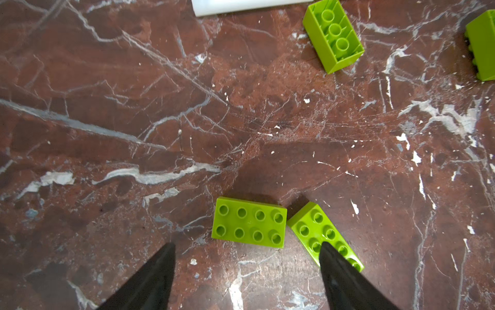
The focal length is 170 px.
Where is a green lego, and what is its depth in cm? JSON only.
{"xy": [246, 222], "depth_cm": 15.1}
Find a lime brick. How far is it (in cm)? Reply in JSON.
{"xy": [329, 28], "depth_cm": 17.3}
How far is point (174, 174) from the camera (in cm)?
17.5
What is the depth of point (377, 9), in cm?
20.2
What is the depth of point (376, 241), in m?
0.170
